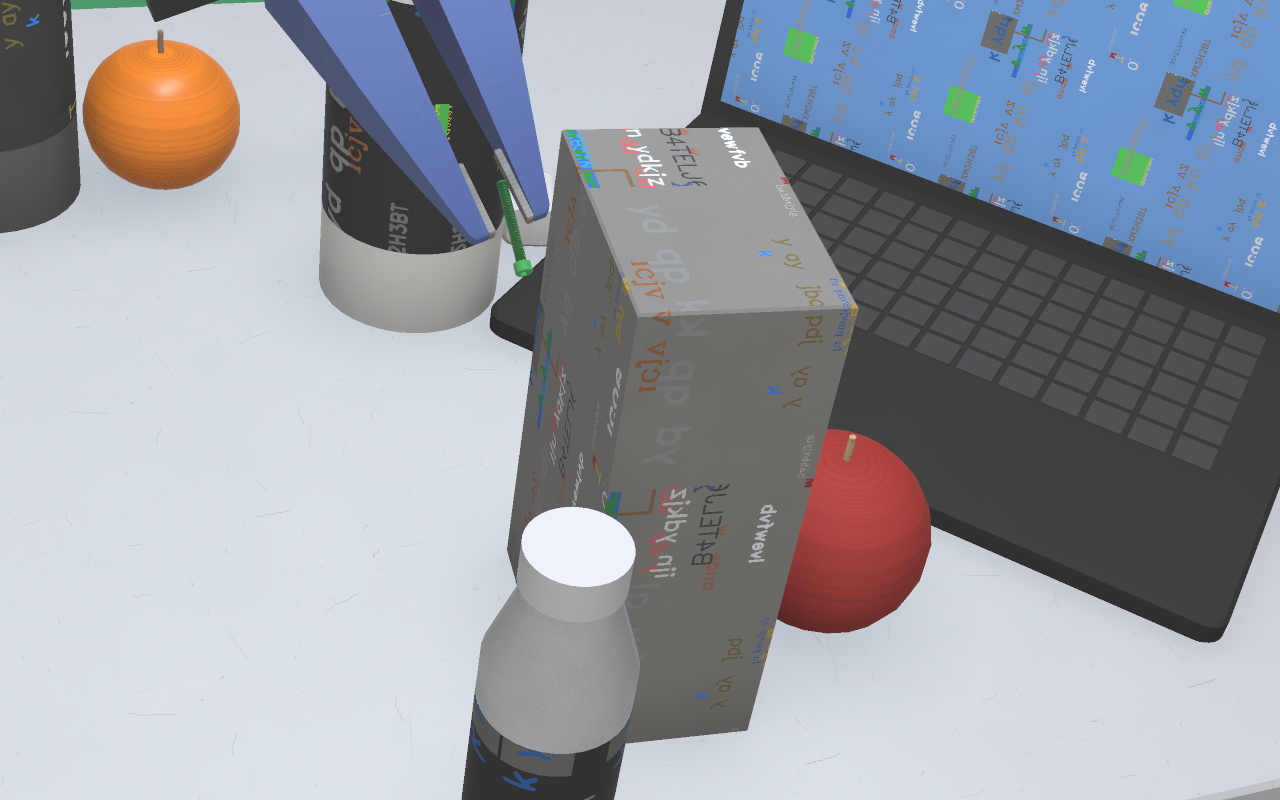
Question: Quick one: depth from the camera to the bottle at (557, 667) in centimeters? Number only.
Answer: 49.2

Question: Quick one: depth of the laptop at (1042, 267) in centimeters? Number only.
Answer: 86.0

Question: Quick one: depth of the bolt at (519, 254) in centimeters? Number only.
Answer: 48.8

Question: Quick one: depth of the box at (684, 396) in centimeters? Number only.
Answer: 52.6

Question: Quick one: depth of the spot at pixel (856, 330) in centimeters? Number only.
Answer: 80.2

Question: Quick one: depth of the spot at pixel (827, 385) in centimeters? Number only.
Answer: 53.7

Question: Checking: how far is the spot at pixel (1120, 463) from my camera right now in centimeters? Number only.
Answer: 75.6

